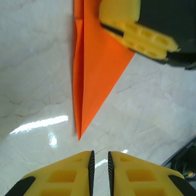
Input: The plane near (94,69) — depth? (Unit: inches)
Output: 5.5 inches
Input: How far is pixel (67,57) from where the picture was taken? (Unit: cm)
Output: 12.2 centimeters
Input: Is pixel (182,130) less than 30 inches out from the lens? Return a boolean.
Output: true
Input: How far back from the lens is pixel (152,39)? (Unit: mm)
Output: 114 millimeters
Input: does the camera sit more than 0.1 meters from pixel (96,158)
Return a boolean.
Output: true
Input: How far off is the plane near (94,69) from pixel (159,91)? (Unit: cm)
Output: 14.0 centimeters
